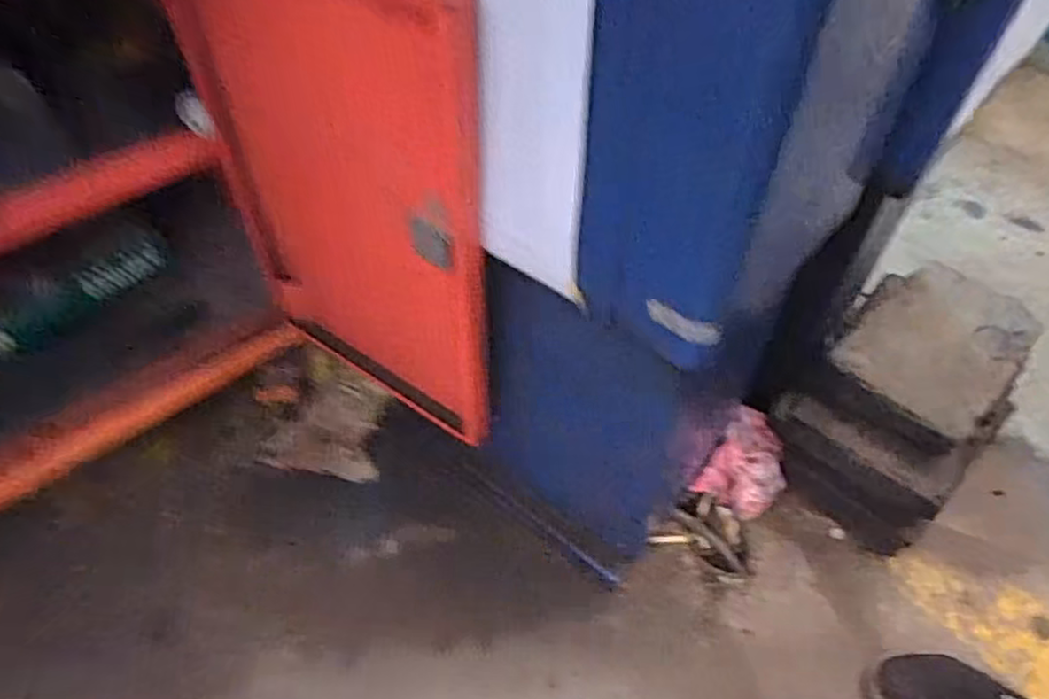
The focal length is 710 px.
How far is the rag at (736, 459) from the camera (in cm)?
93.9
